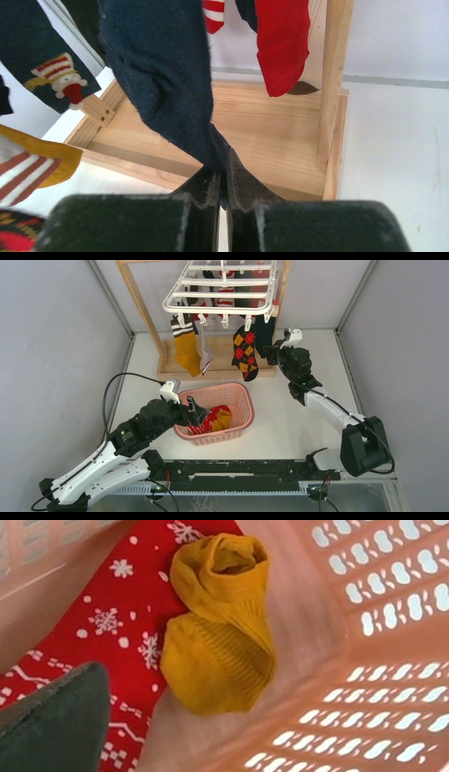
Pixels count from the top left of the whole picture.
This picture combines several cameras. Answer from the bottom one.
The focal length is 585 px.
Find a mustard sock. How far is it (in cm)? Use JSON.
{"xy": [221, 637], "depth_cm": 34.5}
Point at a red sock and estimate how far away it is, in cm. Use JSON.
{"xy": [115, 616], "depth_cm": 31.0}
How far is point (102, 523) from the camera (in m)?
0.33
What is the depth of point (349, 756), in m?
0.28
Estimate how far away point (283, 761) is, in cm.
32.2
